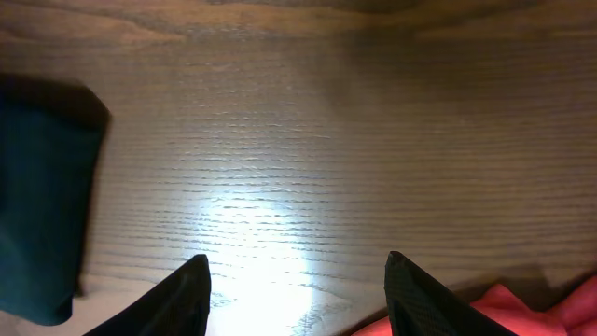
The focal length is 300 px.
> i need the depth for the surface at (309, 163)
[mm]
198mm
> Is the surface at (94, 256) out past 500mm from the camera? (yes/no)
no
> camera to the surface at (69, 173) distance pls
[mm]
200mm
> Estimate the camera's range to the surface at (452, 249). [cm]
20cm
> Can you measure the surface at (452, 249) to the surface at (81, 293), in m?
0.28m
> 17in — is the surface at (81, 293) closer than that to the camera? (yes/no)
yes
